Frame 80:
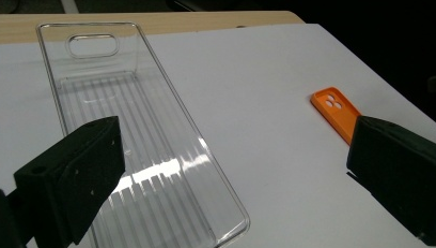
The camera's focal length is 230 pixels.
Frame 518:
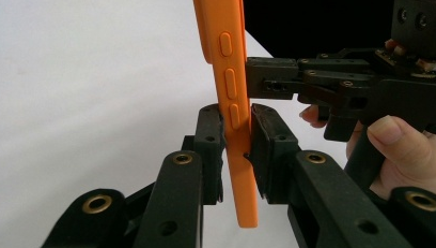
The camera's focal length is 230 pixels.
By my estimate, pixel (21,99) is 215 mm from the camera.
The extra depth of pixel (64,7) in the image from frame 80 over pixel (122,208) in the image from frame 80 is 1077 mm.
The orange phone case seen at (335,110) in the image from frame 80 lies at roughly 410 mm from the camera.
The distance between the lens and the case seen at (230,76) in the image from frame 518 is 102 mm.
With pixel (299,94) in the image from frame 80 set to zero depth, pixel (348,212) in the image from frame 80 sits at -121 mm.
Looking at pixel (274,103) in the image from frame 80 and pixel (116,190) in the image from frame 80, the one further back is pixel (274,103) in the image from frame 80.
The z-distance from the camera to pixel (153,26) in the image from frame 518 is 368 mm.
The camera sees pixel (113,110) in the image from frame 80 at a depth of 277 mm.
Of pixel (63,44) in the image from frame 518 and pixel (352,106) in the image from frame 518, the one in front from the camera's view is pixel (352,106) in the image from frame 518.
